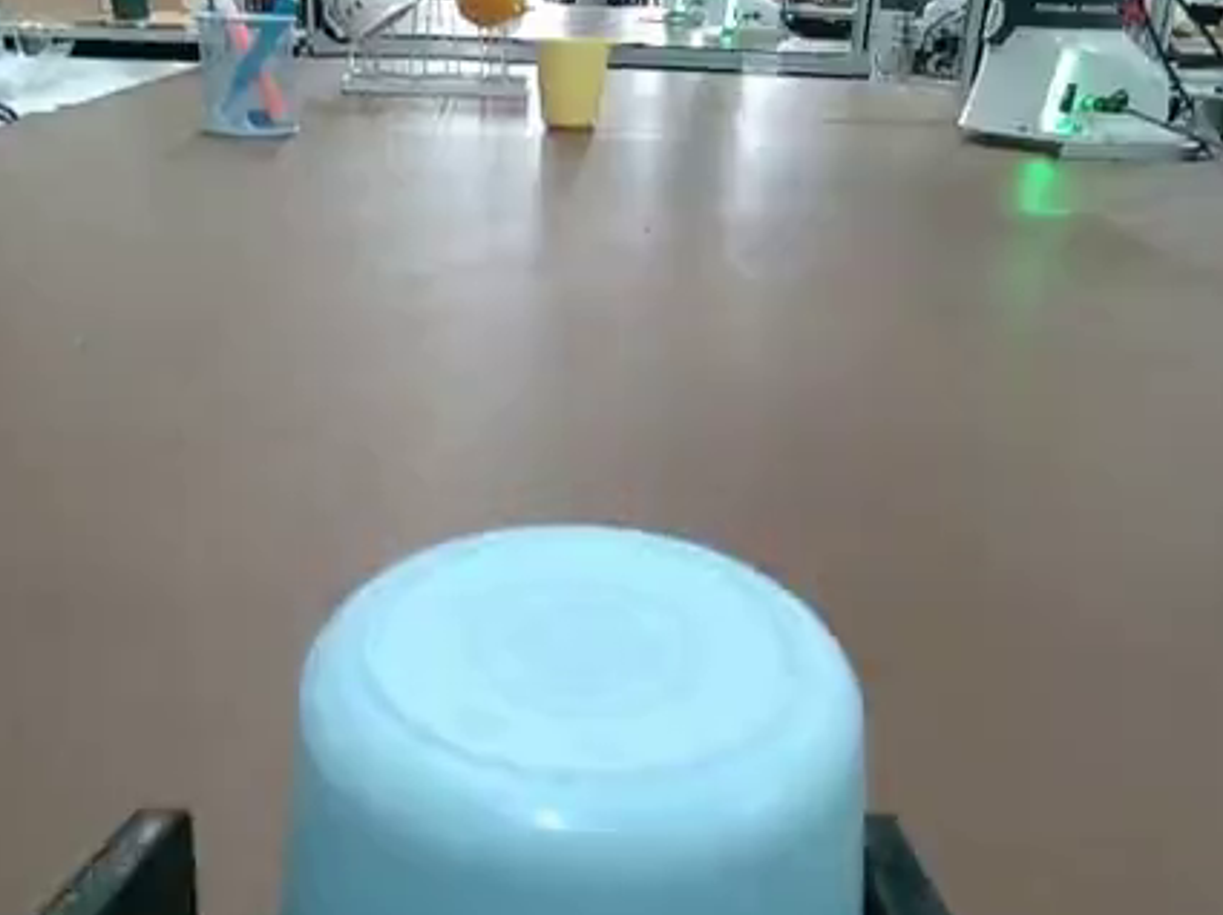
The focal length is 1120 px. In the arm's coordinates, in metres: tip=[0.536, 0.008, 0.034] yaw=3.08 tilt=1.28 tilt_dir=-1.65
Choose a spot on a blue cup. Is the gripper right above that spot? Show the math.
Blue cup: at (568, 858)
Going straight down, the gripper lands at: (521, 829)
Error right in the picture ≈ 0.007 m
Error up in the picture ≈ -0.049 m
Picture right, in the arm's axes = (cos(yaw), sin(yaw)) = (cos(3.08), sin(3.08)) = (-0.998, 0.062)
Picture up, in the arm's axes = (-sin(yaw), cos(yaw)) = (-0.062, -0.998)
Move = error right × picture right + error up × picture up = 0.007 × (-0.998, 0.062) + (-0.049) × (-0.062, -0.998) = (-0.004, 0.049) m
New position = tip + move = (0.536, 0.008) + (-0.004, 0.049) = (0.532, 0.057) m
Length of the move = √((-0.004)² + 0.049²) = 0.049 m
Lined up (within 0.02 m)? 0.049 ≥ 0.02, so no
